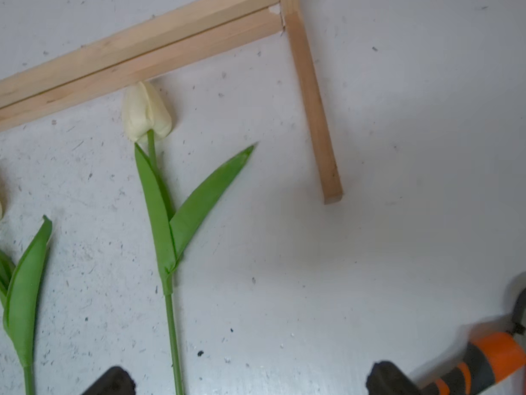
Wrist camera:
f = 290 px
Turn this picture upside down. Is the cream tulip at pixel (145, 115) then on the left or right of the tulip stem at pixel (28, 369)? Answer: left
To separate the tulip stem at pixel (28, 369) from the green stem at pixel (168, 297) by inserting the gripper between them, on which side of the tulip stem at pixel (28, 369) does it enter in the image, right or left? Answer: right
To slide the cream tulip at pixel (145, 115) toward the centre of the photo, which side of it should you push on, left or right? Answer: left
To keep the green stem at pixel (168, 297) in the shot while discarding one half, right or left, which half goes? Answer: right
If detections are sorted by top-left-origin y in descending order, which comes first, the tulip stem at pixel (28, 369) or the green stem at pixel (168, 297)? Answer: the tulip stem
